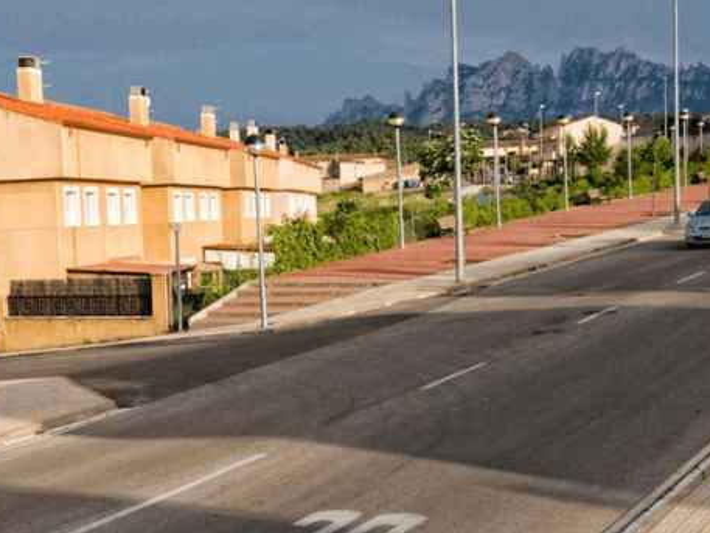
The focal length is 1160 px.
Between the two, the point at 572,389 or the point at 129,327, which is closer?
the point at 572,389

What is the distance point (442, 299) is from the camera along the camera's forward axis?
29.0 metres

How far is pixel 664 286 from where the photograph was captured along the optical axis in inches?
1063

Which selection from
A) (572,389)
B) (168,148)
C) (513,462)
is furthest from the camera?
(168,148)

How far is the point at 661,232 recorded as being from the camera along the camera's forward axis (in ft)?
144

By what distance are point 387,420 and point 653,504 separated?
15.9ft

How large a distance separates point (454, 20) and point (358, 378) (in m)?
17.1

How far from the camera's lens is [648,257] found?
35.1m

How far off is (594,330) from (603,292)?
5944mm

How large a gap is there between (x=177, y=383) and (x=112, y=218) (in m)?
26.5

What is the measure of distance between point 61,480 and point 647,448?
633cm

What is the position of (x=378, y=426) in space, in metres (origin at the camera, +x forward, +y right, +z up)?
(14.27, 0.29, -1.97)

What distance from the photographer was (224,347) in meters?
23.9

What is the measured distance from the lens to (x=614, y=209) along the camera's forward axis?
5928cm

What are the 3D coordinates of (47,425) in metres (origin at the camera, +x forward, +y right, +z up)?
(16.03, -4.28, -2.20)

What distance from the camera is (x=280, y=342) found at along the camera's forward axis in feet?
77.9

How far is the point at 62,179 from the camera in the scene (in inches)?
1592

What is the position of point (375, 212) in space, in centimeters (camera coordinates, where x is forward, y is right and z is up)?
(6473, 112, 303)

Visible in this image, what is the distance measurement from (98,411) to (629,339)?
900 centimetres

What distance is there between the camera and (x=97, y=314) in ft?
113

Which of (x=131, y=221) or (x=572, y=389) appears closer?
(x=572, y=389)

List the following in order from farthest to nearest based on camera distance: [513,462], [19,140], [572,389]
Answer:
[19,140] → [572,389] → [513,462]

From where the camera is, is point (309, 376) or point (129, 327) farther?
point (129, 327)
